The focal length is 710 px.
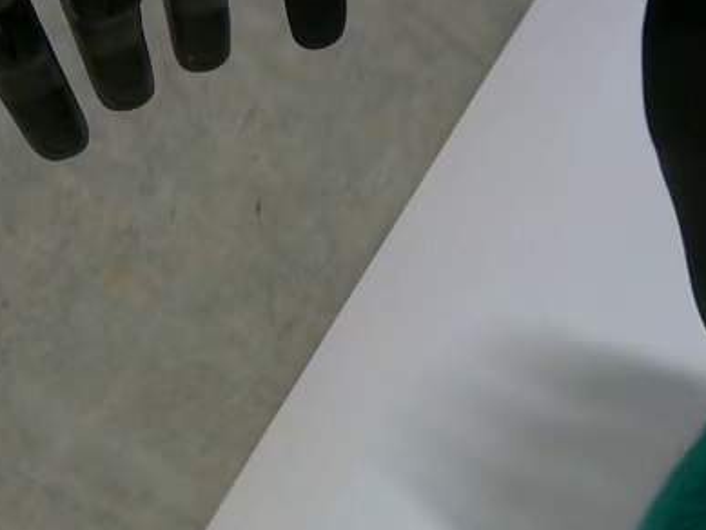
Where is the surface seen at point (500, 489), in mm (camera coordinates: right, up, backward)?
(58, -88, -274)

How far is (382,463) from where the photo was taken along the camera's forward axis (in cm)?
36.6

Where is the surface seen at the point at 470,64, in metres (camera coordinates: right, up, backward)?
(0.096, 0.163, -0.598)

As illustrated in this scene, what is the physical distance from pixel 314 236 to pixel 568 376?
320mm

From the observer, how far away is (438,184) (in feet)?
1.81

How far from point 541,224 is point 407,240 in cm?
17.5

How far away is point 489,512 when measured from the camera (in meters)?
0.27

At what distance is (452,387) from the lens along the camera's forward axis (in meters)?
0.35

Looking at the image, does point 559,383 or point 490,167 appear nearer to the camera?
point 559,383

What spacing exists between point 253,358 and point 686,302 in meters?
0.38

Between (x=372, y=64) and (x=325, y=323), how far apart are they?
0.685 ft

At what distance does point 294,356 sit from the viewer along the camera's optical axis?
57.3 centimetres

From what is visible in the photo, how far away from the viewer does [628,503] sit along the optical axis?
21.8cm

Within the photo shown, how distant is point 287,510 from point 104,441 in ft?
0.59

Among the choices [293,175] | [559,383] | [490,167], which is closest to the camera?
[559,383]

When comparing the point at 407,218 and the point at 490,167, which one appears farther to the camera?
the point at 407,218

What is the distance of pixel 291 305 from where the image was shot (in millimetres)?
569

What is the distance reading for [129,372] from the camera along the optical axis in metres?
0.54

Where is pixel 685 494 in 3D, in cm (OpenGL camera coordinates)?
(9.6, -6.7, -20.3)

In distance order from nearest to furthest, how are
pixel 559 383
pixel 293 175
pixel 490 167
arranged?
1. pixel 559 383
2. pixel 490 167
3. pixel 293 175

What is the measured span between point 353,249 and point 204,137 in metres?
0.14

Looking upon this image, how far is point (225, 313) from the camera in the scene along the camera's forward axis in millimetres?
554

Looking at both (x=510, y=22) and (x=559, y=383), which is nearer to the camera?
(x=559, y=383)
